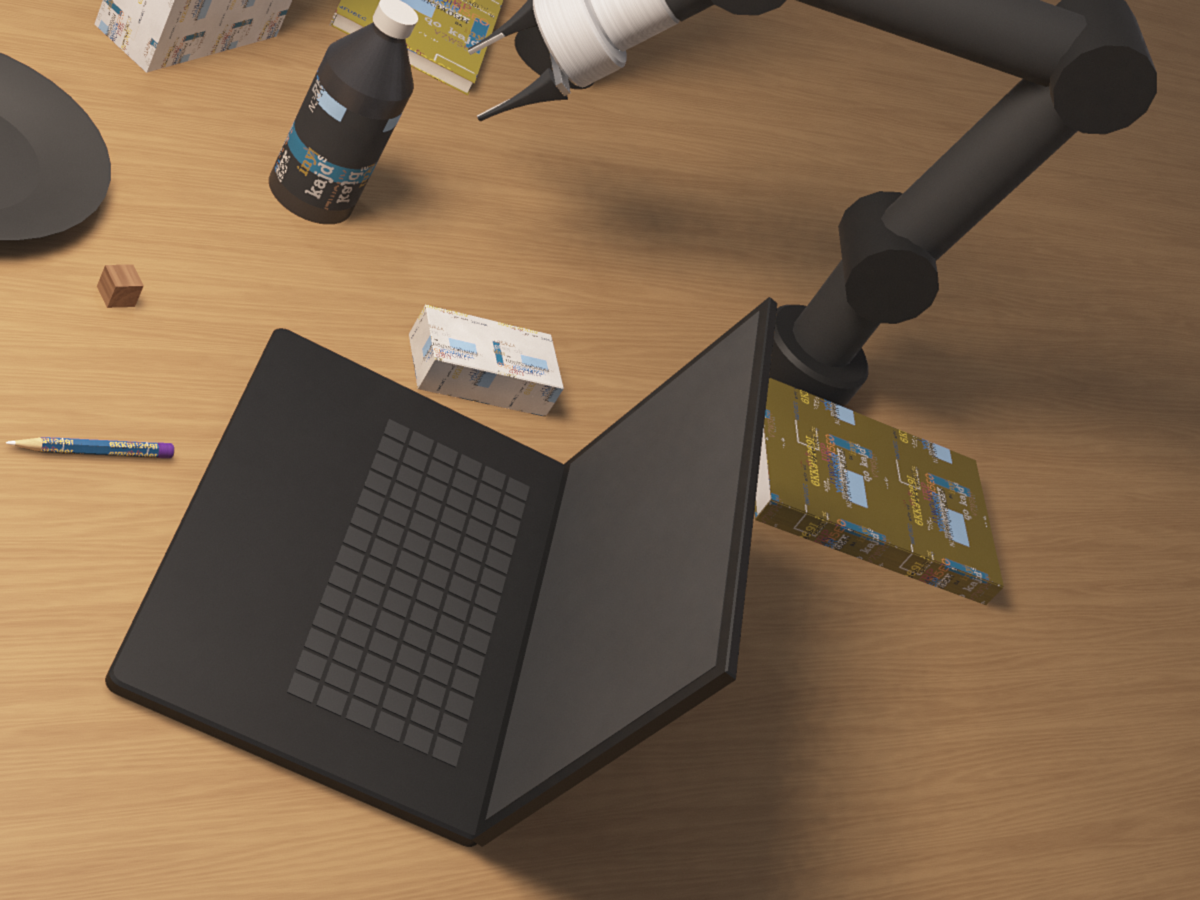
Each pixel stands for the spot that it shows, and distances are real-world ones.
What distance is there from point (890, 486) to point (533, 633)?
0.424 meters

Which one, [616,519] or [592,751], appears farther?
[616,519]

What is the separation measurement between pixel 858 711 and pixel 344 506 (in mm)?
406

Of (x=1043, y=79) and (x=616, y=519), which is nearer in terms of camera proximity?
(x=616, y=519)

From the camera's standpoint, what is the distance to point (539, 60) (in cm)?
169.8

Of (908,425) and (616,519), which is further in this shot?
(908,425)

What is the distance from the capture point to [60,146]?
1295 millimetres

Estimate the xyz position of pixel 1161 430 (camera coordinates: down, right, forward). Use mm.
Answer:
(-20, 566, 1810)

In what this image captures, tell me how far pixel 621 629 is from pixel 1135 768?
556mm

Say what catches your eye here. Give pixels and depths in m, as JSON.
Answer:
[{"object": "laptop", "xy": [454, 584], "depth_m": 1.181}, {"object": "book", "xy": [875, 494], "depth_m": 1.455}]

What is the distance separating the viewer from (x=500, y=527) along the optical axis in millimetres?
1239

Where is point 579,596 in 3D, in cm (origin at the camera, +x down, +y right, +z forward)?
(9.3, -1.3, 114.5)

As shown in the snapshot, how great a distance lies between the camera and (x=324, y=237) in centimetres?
138.5

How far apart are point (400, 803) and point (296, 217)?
0.528 metres

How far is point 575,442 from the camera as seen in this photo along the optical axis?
1.361m

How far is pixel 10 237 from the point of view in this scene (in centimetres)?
119.3

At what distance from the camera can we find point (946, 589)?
1.454 metres

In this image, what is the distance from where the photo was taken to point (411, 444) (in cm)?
125.3
